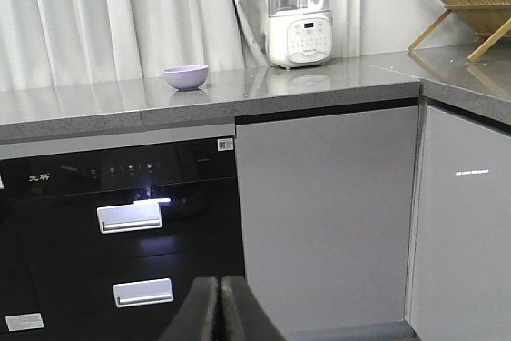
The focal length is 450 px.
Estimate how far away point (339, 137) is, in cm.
114.3
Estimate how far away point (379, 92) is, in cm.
109.1
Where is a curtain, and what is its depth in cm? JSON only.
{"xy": [93, 40], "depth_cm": 162.1}
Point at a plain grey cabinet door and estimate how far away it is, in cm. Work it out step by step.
Position in the image: (321, 222)
Endpoints: (243, 229), (409, 215)
Size in the image = √((409 - 243)² + (229 - 215)²) = 167 px
Real size ≈ 45.2 cm
Depth = focal length · real size / size in the image = 450 · 45.2 / 167 = 121.8 cm
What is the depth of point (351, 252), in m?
1.28
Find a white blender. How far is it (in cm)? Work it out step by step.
Position in the image: (299, 35)
Endpoints: (266, 31), (331, 31)
Size in the image = 331 - 266 = 65 px
Real size ≈ 22.1 cm
Depth = focal length · real size / size in the image = 450 · 22.1 / 65 = 153.0 cm
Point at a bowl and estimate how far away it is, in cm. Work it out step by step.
Position in the image: (185, 76)
Endpoints: (165, 80), (207, 76)
Size in the image = √((207 - 165)² + (80 - 76)²) = 42 px
Real size ≈ 12.1 cm
Depth = focal length · real size / size in the image = 450 · 12.1 / 42 = 129.6 cm
